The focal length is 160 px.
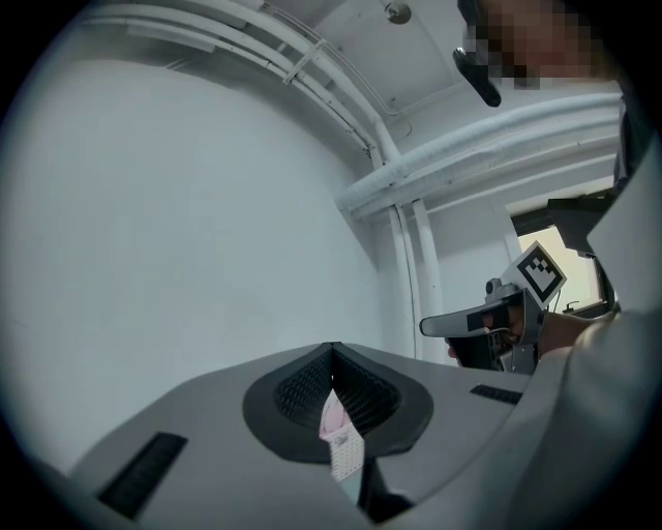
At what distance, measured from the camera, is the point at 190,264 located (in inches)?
17.73

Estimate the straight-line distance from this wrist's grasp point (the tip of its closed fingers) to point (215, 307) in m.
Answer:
0.585

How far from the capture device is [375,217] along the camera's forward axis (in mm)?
1371

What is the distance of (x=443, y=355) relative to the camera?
2.651 ft

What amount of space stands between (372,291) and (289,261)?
30.54 inches

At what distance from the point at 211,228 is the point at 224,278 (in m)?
0.212

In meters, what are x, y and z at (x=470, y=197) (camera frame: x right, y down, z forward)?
(1.038, -0.512, 0.891)

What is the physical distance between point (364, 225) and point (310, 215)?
621mm

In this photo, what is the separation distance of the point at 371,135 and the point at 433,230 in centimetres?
113.0

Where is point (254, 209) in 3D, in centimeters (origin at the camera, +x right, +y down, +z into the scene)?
(-36.6, -26.5, 67.7)

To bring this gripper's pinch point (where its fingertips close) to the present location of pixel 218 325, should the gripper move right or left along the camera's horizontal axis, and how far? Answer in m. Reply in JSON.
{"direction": "left", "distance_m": 0.423}

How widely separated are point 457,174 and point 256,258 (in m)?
1.245

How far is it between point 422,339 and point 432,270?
449 mm

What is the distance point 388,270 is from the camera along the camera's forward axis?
4.318 feet

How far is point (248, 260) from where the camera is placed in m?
0.618

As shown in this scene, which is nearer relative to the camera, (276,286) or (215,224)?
(215,224)

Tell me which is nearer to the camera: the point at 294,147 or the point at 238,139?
the point at 238,139

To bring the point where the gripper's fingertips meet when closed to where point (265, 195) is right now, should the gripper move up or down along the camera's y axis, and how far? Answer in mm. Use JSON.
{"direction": "up", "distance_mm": 415}

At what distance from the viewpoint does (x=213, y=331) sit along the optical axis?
0.461 m

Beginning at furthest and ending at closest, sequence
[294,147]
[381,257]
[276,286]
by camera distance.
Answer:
[381,257], [294,147], [276,286]

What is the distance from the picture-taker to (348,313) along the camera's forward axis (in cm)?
99.5

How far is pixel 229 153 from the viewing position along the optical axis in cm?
60.6

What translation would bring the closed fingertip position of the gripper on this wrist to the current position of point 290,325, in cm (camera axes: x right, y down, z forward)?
(-20.4, 23.1, 58.5)

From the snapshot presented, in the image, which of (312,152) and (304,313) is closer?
(304,313)

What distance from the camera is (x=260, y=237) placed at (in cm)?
67.5

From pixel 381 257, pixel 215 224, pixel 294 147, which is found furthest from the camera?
pixel 381 257

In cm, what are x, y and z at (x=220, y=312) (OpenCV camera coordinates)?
(-41.2, 17.5, 49.7)
